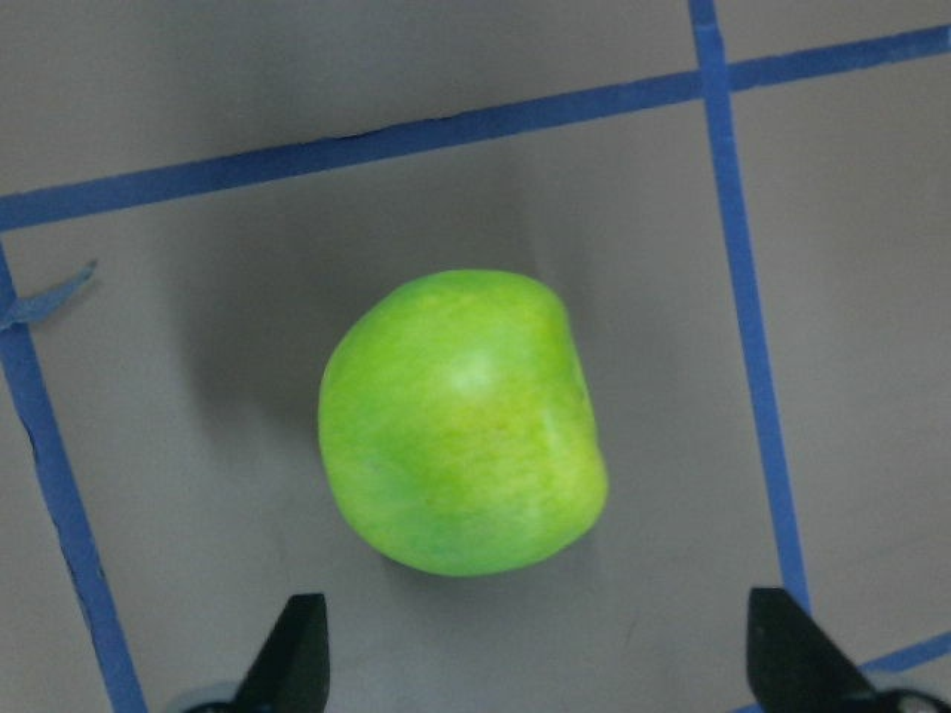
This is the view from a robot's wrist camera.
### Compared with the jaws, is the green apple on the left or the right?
left

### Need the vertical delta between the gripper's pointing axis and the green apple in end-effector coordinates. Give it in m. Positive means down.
-0.027

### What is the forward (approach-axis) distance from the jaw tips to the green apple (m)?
0.024

